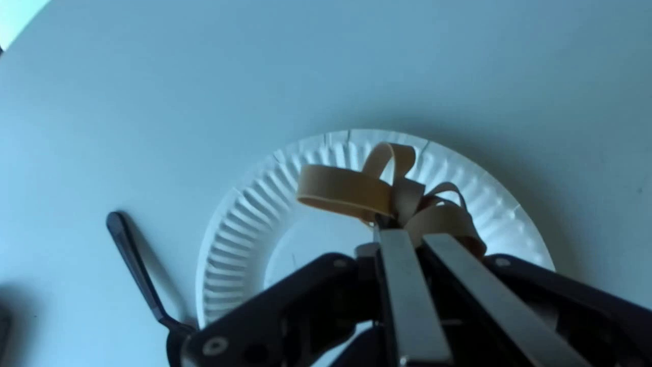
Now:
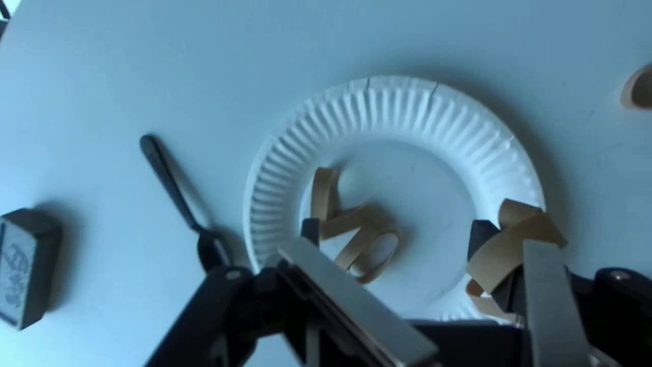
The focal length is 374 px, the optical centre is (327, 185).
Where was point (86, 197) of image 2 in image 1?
[43, 281]
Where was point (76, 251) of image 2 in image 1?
[25, 346]
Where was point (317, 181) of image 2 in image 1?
hidden
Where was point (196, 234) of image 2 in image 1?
[166, 329]
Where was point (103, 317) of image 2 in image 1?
out of view
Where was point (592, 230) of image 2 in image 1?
hidden
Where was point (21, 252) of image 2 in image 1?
out of view
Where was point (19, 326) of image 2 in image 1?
out of view
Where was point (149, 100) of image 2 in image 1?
[121, 171]
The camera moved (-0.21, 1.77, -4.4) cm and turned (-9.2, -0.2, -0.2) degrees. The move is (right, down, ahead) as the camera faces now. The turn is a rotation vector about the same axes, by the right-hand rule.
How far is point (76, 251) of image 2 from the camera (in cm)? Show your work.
In image 1: (25, 346)
Lens distortion: small
Without the rotation = (25, 346) rotated by (9.2, 0.2, 0.2) degrees = (43, 278)
Shift in x = 43 − 76 = -33 px
Pixels from centre = 43 − 327 = -284 px
Depth = (focal length × move right − pixels from centre × move ahead) / shift = (374 × (-0.21) − (-284) × (-4.4)) / (-33) = (-78.54 − 1249.6) / (-33) = -1328.14 / (-33) = 40.2 cm
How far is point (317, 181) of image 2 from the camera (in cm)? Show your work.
In image 1: hidden, so can't triangulate
Depth by eye ≈ 27.7 cm
